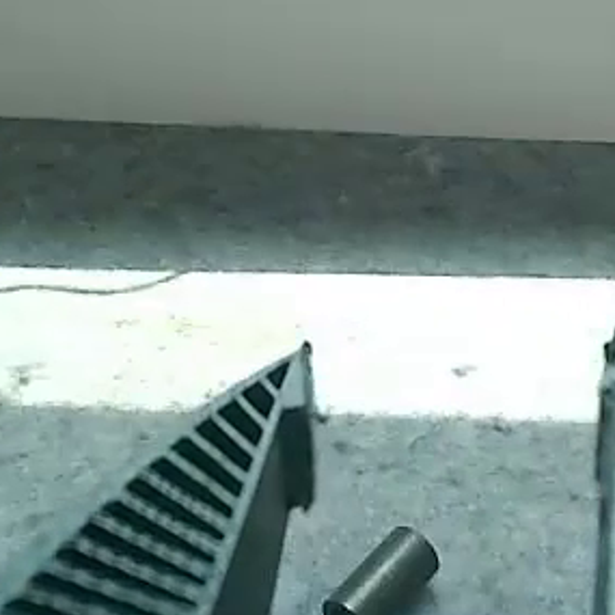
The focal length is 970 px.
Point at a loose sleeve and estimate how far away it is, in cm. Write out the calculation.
Location: (385, 585)
Endpoints: (357, 566), (404, 613)
Size in the image = sqrt((404 - 357)^2 + (613 - 566)^2) = 66 px
Actual size: about 1.8 cm
Depth = focal length * actual size / size in the image = 970 * 1.8 / 66 = 26.5 cm
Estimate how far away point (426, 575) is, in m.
0.28
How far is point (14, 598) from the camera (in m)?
0.09
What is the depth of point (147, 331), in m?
0.37
